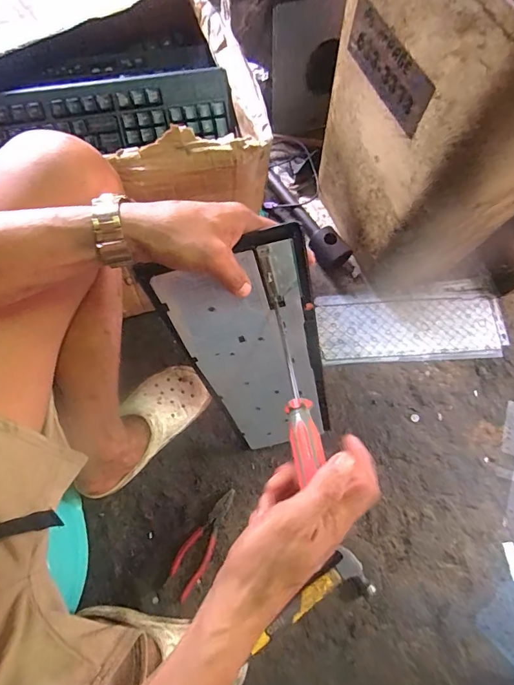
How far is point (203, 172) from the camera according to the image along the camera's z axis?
468 mm

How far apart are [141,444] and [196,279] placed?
350 millimetres

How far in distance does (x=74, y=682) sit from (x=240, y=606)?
0.233 meters

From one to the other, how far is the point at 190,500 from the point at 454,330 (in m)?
0.575

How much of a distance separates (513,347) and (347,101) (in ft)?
1.724

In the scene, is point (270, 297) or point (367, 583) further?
point (367, 583)

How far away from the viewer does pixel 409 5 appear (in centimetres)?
45.1

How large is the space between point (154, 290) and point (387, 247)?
465mm

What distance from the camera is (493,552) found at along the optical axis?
26.37 inches

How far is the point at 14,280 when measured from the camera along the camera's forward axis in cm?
31.6

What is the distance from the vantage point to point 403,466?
71.6 cm

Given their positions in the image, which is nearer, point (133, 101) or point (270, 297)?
point (270, 297)

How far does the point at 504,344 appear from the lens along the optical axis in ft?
2.573

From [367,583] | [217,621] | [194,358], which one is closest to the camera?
[217,621]

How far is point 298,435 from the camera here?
1.089ft

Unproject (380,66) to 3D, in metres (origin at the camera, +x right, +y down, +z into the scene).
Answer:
(0.154, -0.348, 0.532)

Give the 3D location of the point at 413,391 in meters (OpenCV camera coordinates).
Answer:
(0.284, 0.089, 0.755)

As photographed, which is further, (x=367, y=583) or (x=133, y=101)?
(x=367, y=583)

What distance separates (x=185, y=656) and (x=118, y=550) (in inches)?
18.06

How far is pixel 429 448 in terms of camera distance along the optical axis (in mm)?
726

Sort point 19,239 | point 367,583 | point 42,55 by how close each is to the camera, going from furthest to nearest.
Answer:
point 367,583 > point 42,55 > point 19,239

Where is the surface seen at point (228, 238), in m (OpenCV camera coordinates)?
(-0.024, -0.085, 0.339)

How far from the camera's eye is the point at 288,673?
0.601 metres
